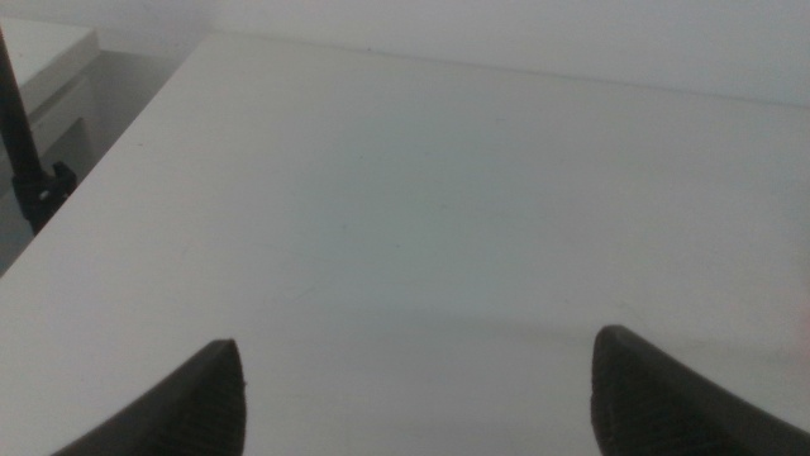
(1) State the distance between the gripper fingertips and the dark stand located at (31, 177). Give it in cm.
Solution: 41.3 cm
